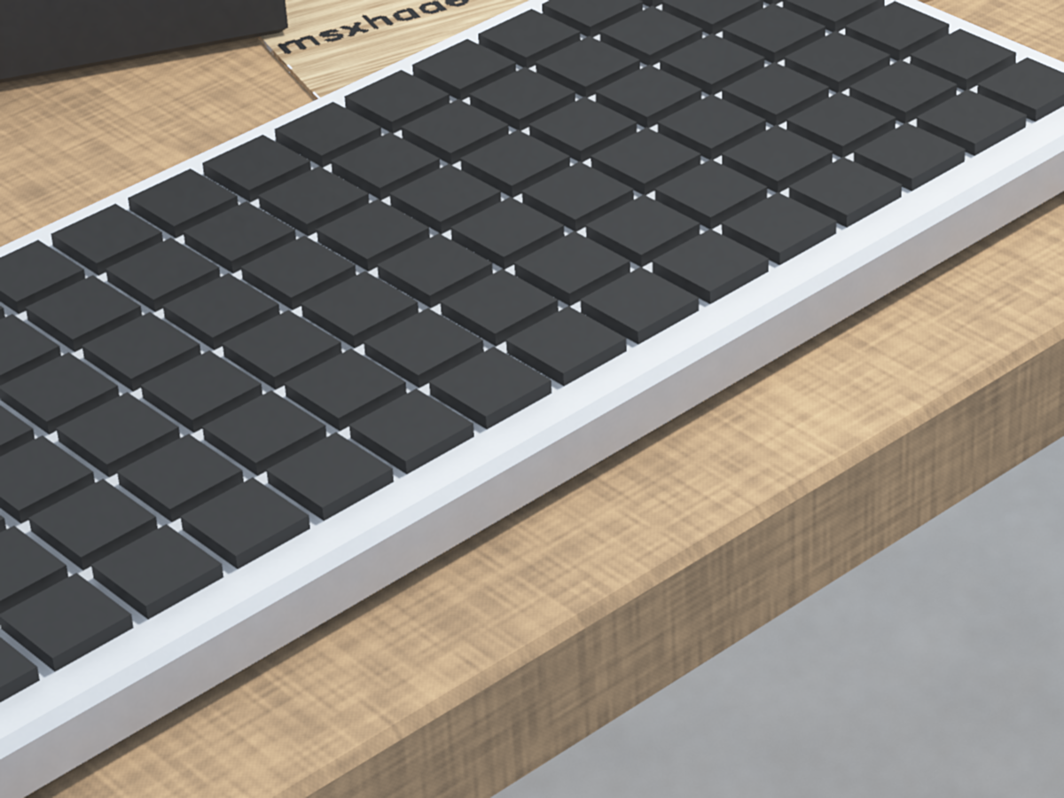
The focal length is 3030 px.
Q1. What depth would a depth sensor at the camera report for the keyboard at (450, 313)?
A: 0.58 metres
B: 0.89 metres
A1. A

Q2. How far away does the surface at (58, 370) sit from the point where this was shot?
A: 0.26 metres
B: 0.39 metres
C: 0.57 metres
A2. C

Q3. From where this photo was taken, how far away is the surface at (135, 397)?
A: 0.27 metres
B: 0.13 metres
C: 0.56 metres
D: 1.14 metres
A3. C

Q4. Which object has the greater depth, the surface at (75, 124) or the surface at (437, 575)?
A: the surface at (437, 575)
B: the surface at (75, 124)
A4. B

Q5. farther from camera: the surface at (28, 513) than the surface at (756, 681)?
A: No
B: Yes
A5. A

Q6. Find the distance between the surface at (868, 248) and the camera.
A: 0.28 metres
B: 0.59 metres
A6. B

